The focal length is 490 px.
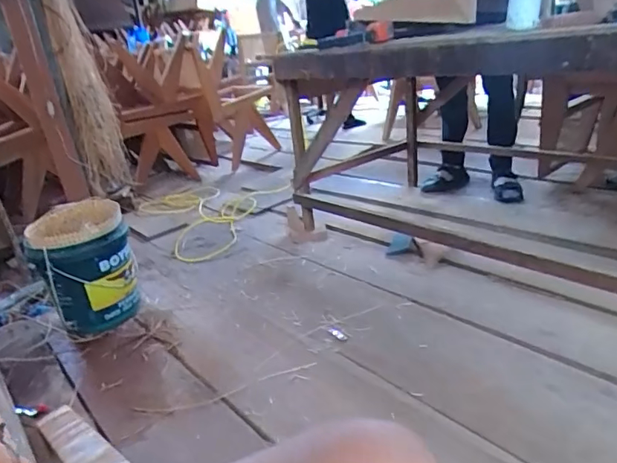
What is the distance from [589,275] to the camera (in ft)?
3.899

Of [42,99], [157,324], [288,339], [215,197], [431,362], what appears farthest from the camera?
[215,197]

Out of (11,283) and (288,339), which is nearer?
(288,339)

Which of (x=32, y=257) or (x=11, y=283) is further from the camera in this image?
(x=11, y=283)

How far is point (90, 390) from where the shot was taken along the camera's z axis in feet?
4.457

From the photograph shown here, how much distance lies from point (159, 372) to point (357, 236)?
37.85 inches

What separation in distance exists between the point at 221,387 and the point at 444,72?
100.5cm

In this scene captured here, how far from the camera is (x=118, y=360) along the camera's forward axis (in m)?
1.457

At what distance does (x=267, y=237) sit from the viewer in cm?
216.1

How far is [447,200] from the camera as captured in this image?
2.309 metres

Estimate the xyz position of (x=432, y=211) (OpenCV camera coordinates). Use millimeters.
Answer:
(559, -89, 2221)

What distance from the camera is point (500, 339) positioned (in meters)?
1.299

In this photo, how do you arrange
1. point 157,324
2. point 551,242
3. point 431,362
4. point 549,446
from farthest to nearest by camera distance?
1. point 551,242
2. point 157,324
3. point 431,362
4. point 549,446

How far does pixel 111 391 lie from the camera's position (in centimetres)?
134.7

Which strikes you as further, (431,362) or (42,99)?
(42,99)

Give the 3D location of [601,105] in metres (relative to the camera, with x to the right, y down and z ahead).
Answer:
(1.402, -0.604, 2.358)

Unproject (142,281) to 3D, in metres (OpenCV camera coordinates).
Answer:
(-0.660, 0.199, 1.953)

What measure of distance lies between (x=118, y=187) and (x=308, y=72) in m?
1.542

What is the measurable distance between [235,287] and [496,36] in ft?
3.747

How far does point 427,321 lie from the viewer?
144.4 cm

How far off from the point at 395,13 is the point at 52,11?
163.1 centimetres

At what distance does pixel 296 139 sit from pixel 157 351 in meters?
0.910

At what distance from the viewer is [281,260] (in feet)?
6.328
